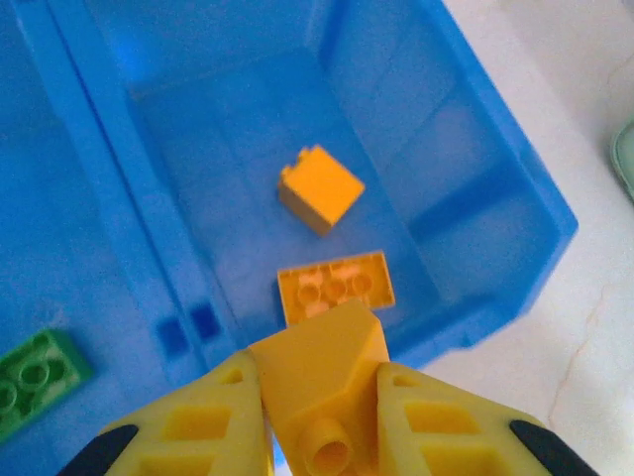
camera depth of the tray near (495, 248)	19 cm
depth to point (380, 351)	9 cm
camera proximity point (235, 379) vs point (186, 212)	point (235, 379)
point (214, 37) vs point (441, 388) depth delta	16 cm
depth at point (320, 388)	8 cm
point (39, 174) depth value	22 cm
